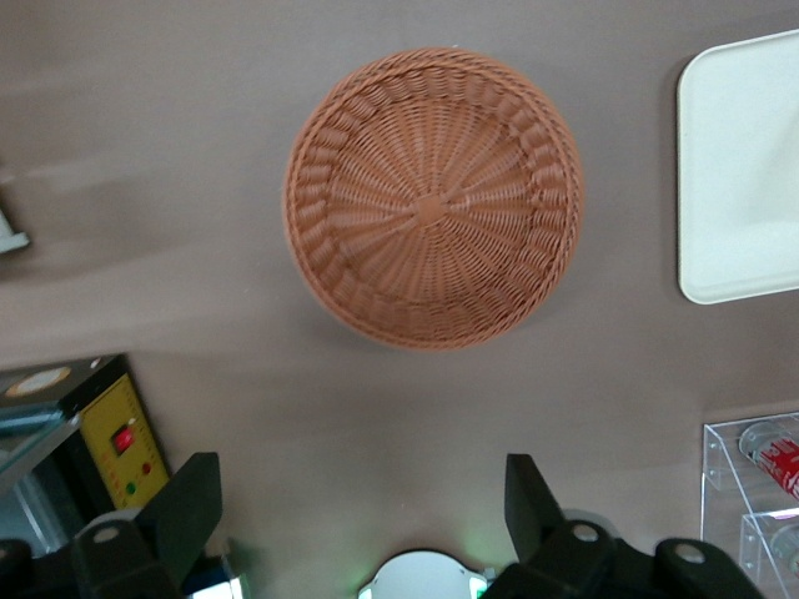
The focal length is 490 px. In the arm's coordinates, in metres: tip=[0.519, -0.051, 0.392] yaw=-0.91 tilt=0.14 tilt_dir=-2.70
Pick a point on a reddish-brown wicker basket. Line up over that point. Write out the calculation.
Reddish-brown wicker basket: at (433, 190)
Spot straight below the gripper: (400, 248)
Error right in the picture ≈ 0.036 m
Error up in the picture ≈ 0.062 m
Picture right, in the arm's axes = (cos(yaw), sin(yaw)) = (cos(-0.91), sin(-0.91)) = (0.614, -0.790)
Picture up, in the arm's axes = (-sin(yaw), cos(yaw)) = (0.790, 0.614)
Move = error right * picture right + error up * picture up = 0.036 * (0.614, -0.790) + 0.062 * (0.790, 0.614) = (0.071, 0.010) m
Goal = tip + move = (0.519, -0.051) + (0.071, 0.010) = (0.590, -0.041) m
Length of the move = sqrt(0.071^2 + 0.010^2) = 0.072 m
Already lined up (within 0.02 m)? 0.072 >= 0.02, so no
